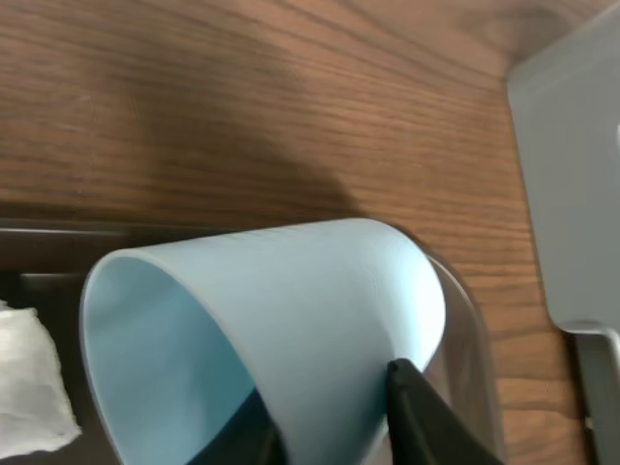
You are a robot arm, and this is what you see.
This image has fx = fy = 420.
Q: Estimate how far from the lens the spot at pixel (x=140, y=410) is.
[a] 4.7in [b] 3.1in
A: [a] 4.7in
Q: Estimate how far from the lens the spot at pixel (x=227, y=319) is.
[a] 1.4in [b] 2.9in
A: [b] 2.9in
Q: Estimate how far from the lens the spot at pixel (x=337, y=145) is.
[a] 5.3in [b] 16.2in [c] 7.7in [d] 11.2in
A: [c] 7.7in
